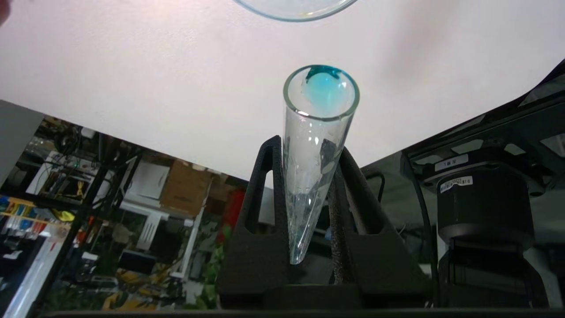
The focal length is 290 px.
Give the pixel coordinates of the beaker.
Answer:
(295, 11)

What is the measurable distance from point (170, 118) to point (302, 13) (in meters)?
0.267

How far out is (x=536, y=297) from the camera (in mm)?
249

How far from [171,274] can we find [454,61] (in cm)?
293.8

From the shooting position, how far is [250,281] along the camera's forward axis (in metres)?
0.069

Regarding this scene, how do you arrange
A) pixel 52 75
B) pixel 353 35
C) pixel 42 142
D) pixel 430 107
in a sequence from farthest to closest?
pixel 42 142
pixel 52 75
pixel 430 107
pixel 353 35

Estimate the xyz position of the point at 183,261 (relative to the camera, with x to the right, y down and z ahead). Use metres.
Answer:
(-0.916, 1.002, 2.710)

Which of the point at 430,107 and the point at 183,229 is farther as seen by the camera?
the point at 183,229

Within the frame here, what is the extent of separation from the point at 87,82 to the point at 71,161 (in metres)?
2.638

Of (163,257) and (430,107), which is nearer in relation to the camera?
(430,107)

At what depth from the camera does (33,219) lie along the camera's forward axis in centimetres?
177.7

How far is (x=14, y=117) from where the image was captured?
66.6 cm

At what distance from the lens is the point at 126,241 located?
8.549ft

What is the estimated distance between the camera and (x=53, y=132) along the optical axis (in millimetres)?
2494

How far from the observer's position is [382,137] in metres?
0.312

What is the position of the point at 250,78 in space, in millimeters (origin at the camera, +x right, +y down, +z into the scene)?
(-27, -74, 267)

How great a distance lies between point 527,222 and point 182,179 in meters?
2.423

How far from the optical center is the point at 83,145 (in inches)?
98.93
